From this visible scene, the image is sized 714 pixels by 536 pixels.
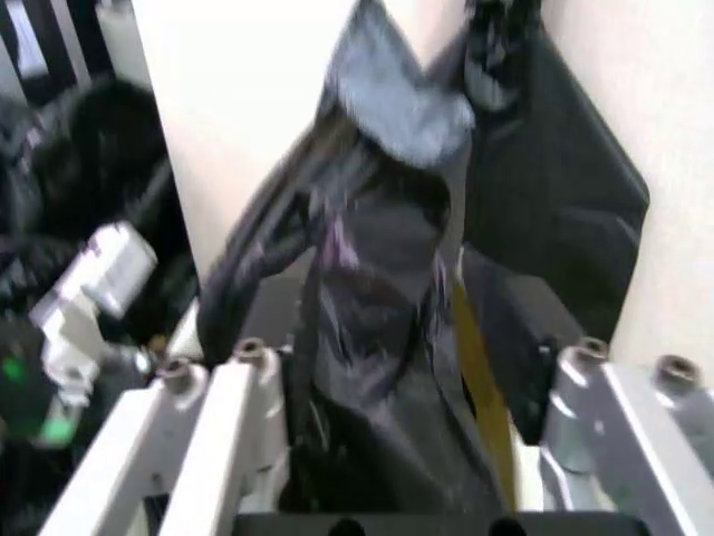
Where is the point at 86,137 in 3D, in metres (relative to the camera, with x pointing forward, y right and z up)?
(0.620, -0.456, 0.175)

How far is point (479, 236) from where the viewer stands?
0.400 metres

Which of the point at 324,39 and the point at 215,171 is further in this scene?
the point at 215,171

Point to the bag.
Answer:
[379, 269]

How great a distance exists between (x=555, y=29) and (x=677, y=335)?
25.2 cm

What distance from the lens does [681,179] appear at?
1.004ft

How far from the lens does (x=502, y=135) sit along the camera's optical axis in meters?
0.350

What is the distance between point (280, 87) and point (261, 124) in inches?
2.41

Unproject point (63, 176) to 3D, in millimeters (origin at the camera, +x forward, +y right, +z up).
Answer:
(599, -480, 120)

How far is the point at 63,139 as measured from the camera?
599 millimetres

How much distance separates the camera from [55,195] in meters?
0.595

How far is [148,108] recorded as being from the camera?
698 mm

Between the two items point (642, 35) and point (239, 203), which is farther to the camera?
point (239, 203)

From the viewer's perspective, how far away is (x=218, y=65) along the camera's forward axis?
21.16 inches

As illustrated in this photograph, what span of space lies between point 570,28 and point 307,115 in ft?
1.009

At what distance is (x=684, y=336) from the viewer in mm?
347

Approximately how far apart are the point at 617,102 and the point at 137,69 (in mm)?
962

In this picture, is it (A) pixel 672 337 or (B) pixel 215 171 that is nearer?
(A) pixel 672 337
